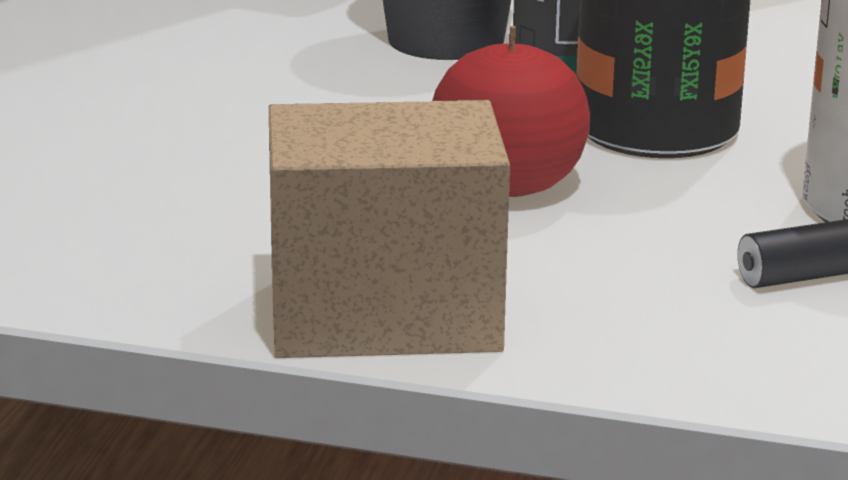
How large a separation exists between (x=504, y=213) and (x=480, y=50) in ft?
0.500

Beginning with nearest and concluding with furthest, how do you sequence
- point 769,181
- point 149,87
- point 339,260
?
point 339,260 < point 769,181 < point 149,87

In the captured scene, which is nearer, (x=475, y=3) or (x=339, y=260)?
(x=339, y=260)

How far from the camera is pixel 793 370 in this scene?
0.718 metres

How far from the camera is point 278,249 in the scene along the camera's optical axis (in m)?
0.703

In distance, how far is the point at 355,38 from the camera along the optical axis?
1.031m

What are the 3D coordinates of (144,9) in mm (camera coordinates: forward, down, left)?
(1069, -120, 146)

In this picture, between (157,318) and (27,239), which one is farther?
(27,239)

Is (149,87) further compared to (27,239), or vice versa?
(149,87)

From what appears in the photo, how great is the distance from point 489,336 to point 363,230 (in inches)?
2.42

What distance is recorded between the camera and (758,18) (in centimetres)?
106.7

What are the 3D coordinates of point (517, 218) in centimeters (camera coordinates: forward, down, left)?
(83.3, -0.9, -3.8)

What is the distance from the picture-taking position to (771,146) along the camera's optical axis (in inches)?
35.71

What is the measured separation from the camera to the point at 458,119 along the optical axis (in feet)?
2.405

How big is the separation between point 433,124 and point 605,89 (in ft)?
0.581

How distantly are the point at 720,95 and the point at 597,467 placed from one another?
0.797ft

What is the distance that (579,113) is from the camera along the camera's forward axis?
2.725 ft

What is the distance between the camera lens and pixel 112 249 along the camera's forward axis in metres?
0.802

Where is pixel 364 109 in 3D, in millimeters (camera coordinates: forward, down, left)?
(741, -47, 22)

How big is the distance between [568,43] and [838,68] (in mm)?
190

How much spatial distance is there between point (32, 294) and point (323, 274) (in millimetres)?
125

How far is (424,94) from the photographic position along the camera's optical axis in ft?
3.151

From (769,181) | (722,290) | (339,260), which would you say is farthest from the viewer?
(769,181)
